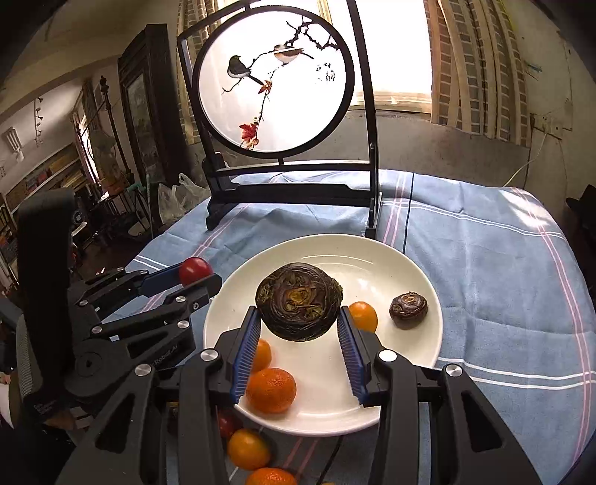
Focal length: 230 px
- In image pixel coordinates, with x growing rightward, does the dark wrinkled brown fruit at (x=298, y=300) have a smaller x value than the small brown fruit at (x=408, y=305)?
- Yes
- Wiping the photo from its left edge toward its right edge, which gets reached sooner, the small brown fruit at (x=408, y=305) or the mandarin at (x=271, y=389)?
- The mandarin
